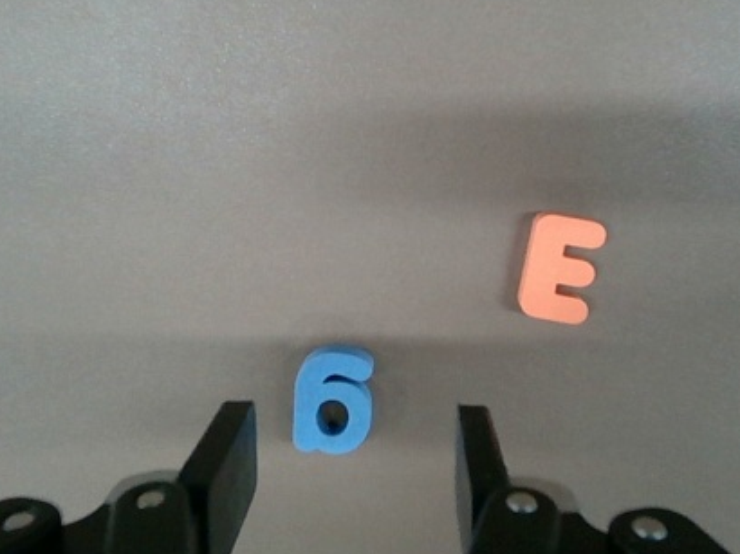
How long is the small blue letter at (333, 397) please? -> About 34 millimetres.
